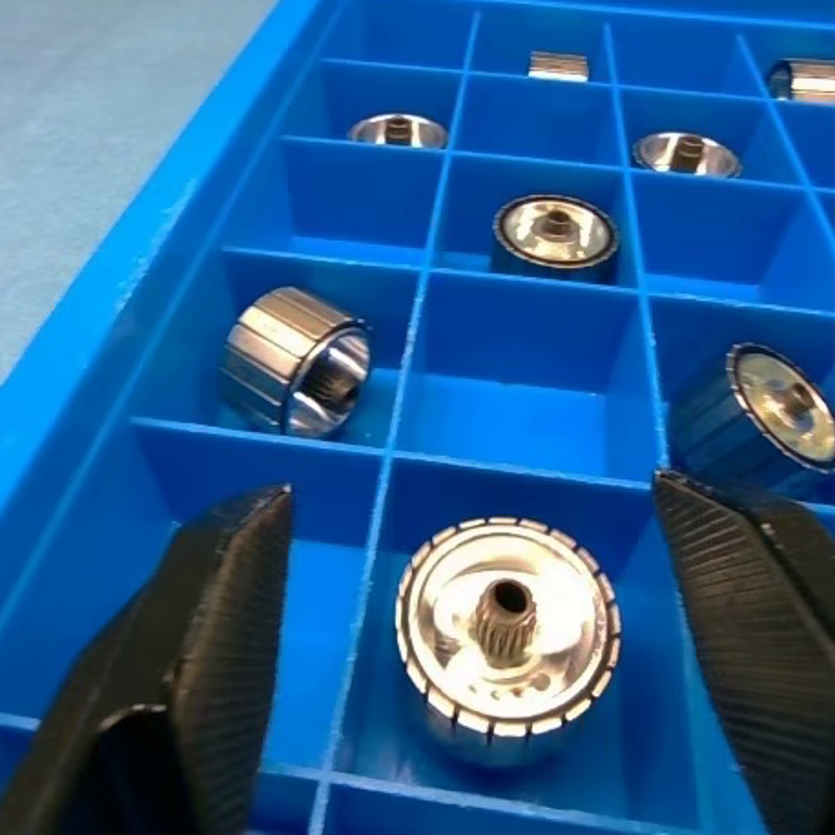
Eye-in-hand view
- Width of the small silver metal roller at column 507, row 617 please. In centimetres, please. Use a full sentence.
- The span of the small silver metal roller at column 507, row 617 from edge to edge is 3.9 centimetres.
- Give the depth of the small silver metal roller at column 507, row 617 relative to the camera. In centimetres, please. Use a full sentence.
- The range from the camera to the small silver metal roller at column 507, row 617 is 12.0 centimetres.
